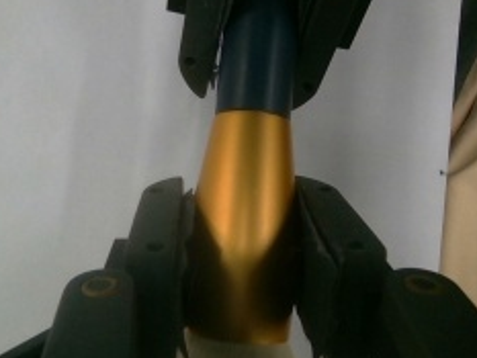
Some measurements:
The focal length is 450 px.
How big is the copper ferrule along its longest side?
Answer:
0.042 metres
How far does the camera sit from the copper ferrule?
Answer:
0.080 metres
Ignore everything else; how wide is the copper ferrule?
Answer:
0.017 metres
